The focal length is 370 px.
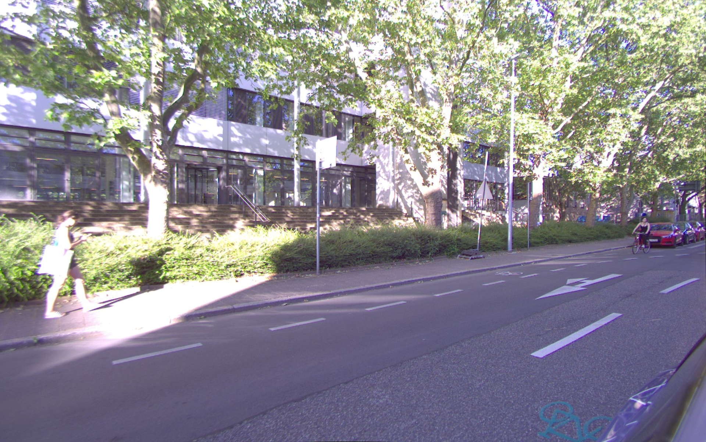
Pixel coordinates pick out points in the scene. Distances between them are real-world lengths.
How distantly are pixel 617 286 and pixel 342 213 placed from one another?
14.0 metres

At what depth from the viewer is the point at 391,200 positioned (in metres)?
24.8

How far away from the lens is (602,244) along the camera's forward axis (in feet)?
68.0

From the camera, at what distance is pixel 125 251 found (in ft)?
24.7

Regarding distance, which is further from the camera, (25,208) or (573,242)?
(573,242)

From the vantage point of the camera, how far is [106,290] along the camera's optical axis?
275 inches

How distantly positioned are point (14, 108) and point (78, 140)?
560 cm

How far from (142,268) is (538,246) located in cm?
1762

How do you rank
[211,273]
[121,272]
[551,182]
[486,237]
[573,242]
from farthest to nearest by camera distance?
1. [551,182]
2. [573,242]
3. [486,237]
4. [211,273]
5. [121,272]

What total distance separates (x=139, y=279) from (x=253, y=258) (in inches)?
97.7

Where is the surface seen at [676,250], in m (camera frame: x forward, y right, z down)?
(17.70, 15.90, 1.55)

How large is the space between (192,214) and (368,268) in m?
8.73

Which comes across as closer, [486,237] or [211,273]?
[211,273]

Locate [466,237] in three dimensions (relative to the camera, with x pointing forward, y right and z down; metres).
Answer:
(14.79, 4.76, 0.78)

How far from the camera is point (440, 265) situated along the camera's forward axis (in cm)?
1167

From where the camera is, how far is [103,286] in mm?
6902

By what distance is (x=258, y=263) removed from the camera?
29.6 ft

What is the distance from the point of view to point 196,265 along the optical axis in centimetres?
812

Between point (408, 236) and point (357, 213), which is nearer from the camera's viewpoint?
point (408, 236)

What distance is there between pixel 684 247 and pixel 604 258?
902 centimetres

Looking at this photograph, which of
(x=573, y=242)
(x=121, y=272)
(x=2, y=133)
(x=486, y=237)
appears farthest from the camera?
(x=573, y=242)

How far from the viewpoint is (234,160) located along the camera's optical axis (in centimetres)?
2687

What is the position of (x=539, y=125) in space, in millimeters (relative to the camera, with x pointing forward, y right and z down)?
(16787, 8814, -4015)
